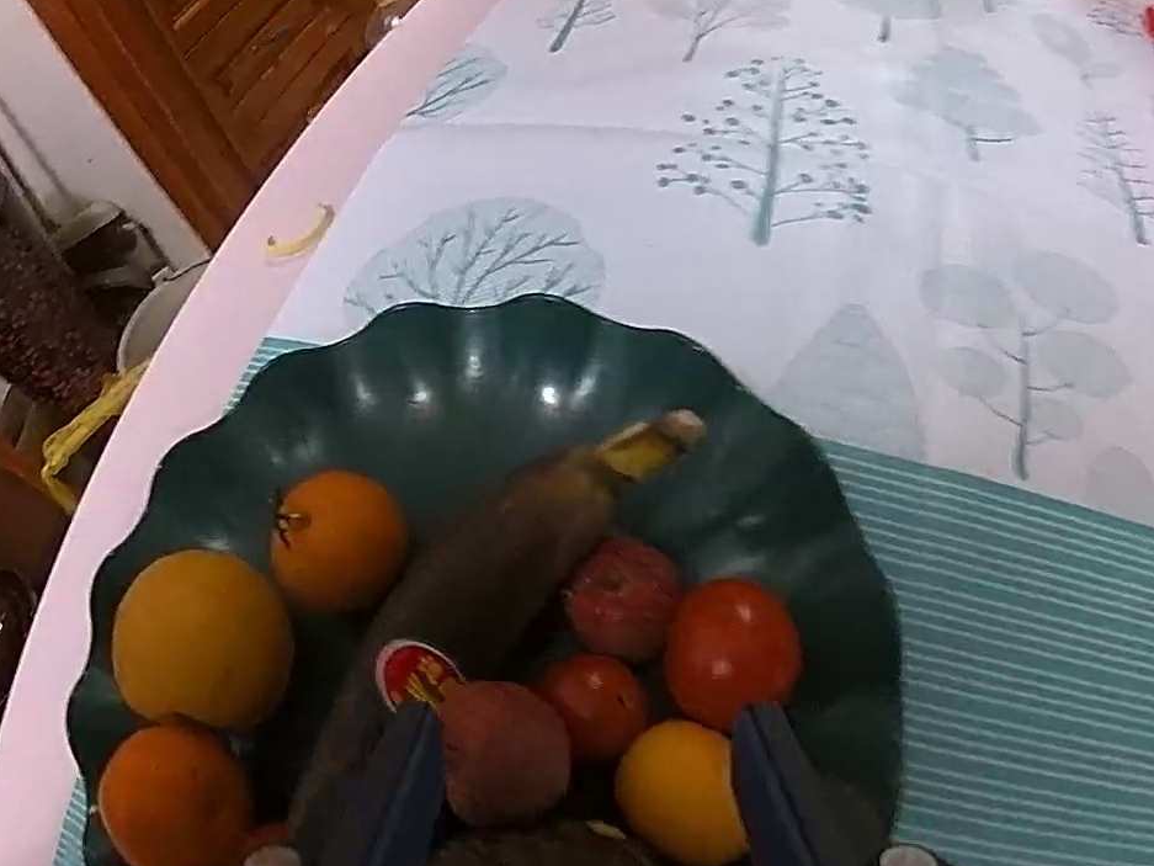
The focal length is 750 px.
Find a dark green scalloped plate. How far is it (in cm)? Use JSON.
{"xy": [462, 367], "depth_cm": 22.6}
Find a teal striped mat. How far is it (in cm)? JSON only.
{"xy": [1139, 614], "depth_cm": 18.2}
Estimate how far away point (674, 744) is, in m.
0.164
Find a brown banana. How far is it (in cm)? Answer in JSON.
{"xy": [487, 564], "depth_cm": 17.4}
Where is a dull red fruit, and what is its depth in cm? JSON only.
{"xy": [505, 752], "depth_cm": 15.4}
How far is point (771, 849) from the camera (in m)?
0.087
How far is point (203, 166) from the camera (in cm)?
94.9
